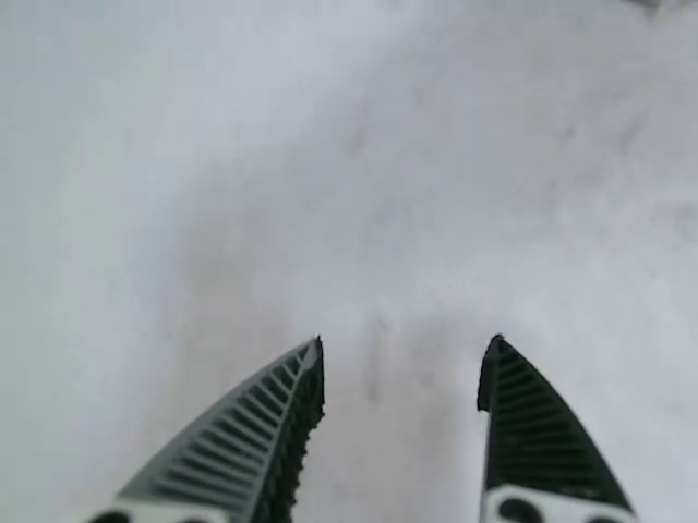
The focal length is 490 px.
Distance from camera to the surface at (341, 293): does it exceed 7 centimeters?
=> yes
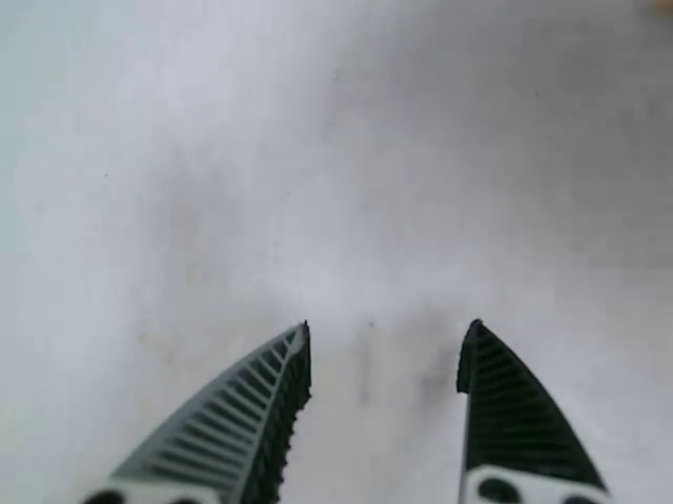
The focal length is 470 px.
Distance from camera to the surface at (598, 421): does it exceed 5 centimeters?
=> yes
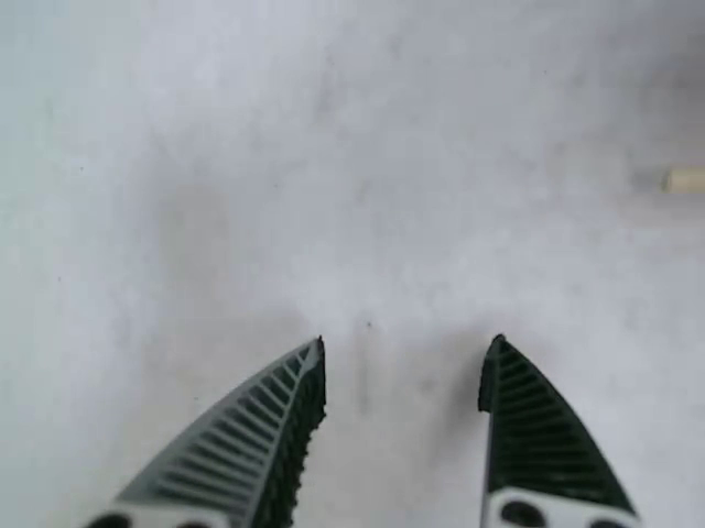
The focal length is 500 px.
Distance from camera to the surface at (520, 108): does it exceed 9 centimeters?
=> yes
